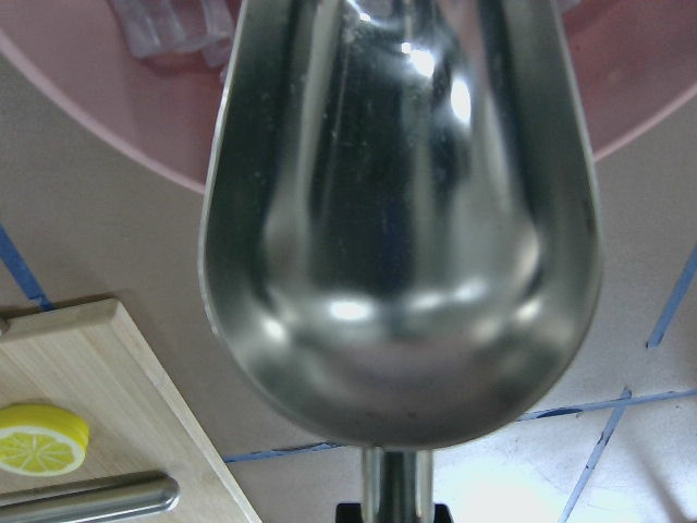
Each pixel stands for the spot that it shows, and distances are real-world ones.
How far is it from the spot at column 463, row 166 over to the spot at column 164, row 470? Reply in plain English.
Roughly 13.7 inches.
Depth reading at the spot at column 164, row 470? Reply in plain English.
Maybe 14.8 inches.
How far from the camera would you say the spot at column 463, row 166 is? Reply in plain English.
It's about 5.1 inches away.
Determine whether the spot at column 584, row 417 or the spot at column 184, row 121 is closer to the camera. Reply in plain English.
That would be the spot at column 184, row 121.
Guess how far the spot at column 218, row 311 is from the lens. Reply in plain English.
Around 5.0 inches.
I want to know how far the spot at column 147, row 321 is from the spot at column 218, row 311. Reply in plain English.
They're about 7.6 inches apart.
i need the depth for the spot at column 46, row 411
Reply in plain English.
Estimated at 12.1 inches.
